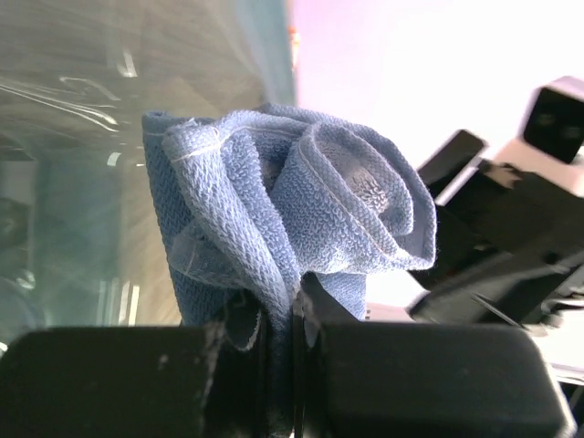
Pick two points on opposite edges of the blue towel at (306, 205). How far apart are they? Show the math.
True span ≈ 9.3 cm
Edge pixels: (178, 304), (391, 141)
Span in pixels = √((391 − 178)² + (304 − 141)²) = 268 px
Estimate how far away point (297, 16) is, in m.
0.720
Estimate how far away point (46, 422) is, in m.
0.029
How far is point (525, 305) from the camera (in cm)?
19.6
